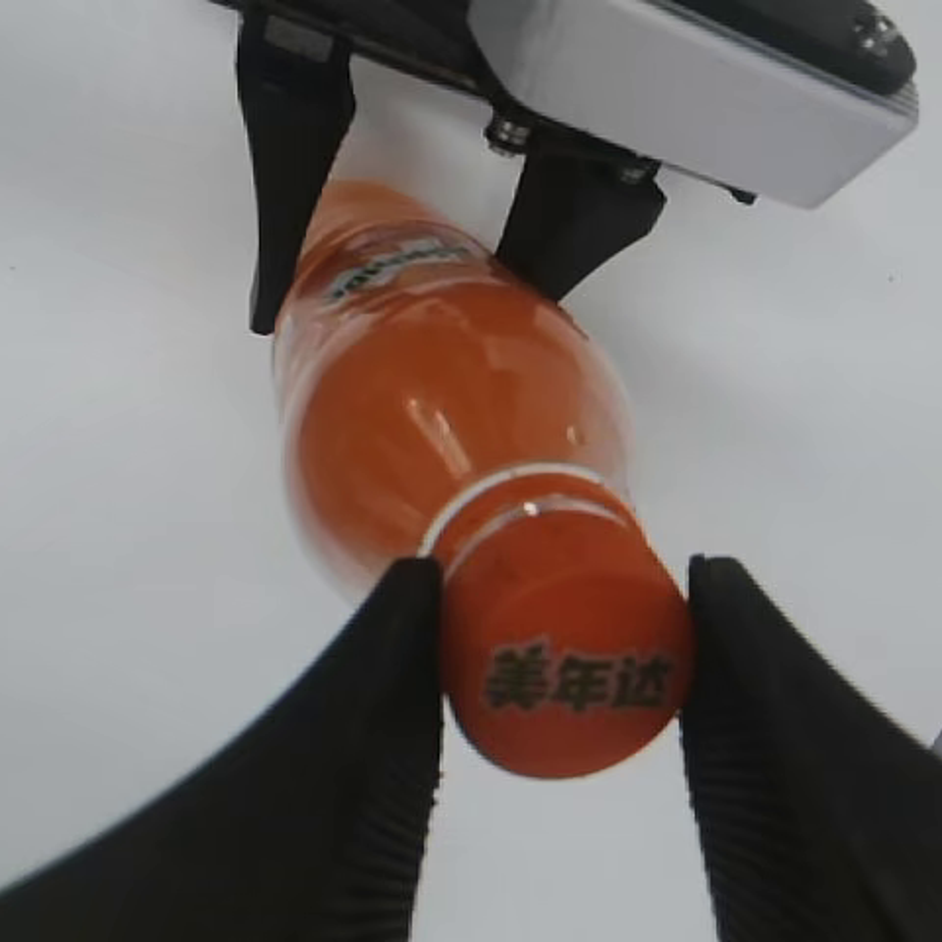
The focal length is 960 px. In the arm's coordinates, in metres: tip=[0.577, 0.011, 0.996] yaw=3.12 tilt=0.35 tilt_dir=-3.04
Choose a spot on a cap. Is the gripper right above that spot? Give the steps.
Cap: at (564, 656)
Spot straight below the gripper: (568, 637)
Error right in the picture ≈ -0.006 m
Error up in the picture ≈ 0.008 m
Picture right, in the arm's axes = (cos(yaw), sin(yaw)) = (cos(3.12), sin(3.12)) = (-1.000, 0.022)
Picture up, in the arm's axes = (-sin(yaw), cos(yaw)) = (-0.022, -1.000)
Move = error right × picture right + error up × picture up = -0.006 × (-1.000, 0.022) + 0.008 × (-0.022, -1.000) = (0.006, -0.008) m
Target = tip + move = (0.577, 0.011) + (0.006, -0.008) = (0.583, 0.003) m
Length of the move = √(0.006² + (-0.008)²) = 0.010 m
Lined up (within 0.02 m)? 0.010 < 0.02, so yes
